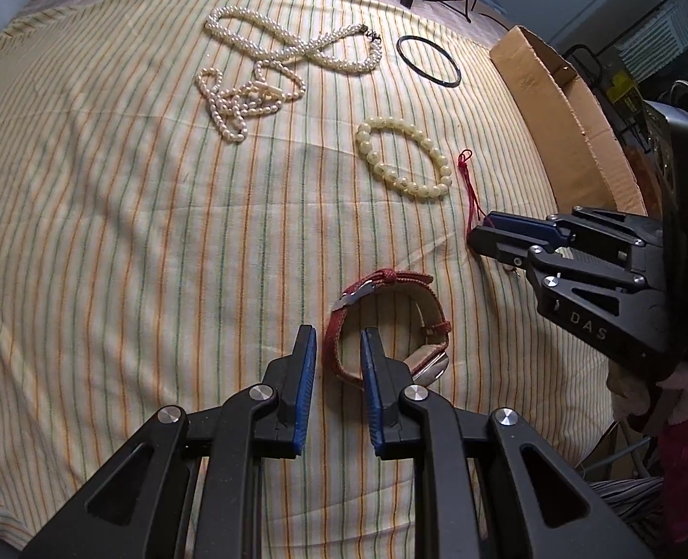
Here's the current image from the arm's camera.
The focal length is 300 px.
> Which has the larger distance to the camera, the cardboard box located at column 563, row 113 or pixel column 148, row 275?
That's the cardboard box located at column 563, row 113.
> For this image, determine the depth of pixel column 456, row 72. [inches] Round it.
Depth: 9 inches.
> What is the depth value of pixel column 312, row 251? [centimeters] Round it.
Its depth is about 14 centimeters.
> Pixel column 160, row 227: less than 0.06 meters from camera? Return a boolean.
False
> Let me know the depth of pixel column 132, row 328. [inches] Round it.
The depth is 4 inches.
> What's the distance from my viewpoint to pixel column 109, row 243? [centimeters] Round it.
Depth: 11 centimeters.
